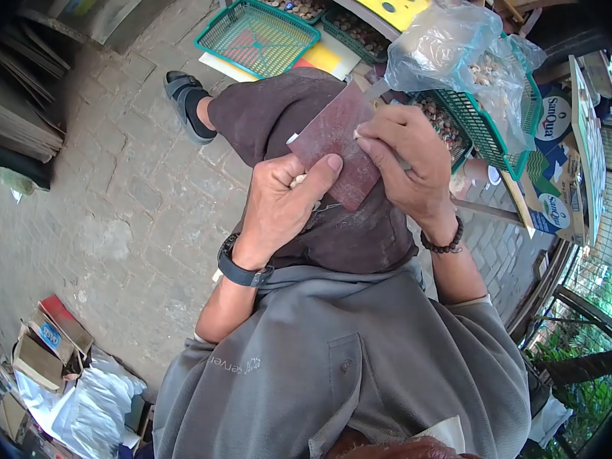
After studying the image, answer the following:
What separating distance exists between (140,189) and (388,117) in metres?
0.95

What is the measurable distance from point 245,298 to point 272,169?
0.16 meters

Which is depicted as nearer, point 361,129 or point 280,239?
point 361,129

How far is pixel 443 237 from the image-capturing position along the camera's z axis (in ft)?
0.79

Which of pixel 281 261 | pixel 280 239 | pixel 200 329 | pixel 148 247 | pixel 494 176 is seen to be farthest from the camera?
pixel 148 247

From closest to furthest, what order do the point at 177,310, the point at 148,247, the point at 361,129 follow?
the point at 361,129 < the point at 148,247 < the point at 177,310

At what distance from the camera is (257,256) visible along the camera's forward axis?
23.7 centimetres

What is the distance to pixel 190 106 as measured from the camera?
0.49 m

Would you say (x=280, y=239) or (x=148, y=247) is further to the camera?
(x=148, y=247)

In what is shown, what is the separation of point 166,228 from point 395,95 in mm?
982

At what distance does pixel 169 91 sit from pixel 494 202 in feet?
5.40

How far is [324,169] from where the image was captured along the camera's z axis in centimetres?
20.3

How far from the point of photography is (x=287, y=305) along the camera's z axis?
28.3 cm

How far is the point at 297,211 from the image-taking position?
0.21m

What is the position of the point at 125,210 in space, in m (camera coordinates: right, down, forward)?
(-0.763, -0.083, 0.780)

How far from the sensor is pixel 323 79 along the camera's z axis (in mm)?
210

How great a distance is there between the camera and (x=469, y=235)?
108.5 cm

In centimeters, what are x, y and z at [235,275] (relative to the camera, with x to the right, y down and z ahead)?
(-7.8, 5.1, 24.8)

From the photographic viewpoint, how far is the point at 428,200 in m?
0.20

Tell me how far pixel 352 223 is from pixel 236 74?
0.55 metres

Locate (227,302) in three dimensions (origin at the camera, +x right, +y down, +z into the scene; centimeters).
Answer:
(-9.5, 8.9, 26.6)

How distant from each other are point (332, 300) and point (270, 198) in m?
0.17

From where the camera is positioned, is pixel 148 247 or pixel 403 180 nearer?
pixel 403 180
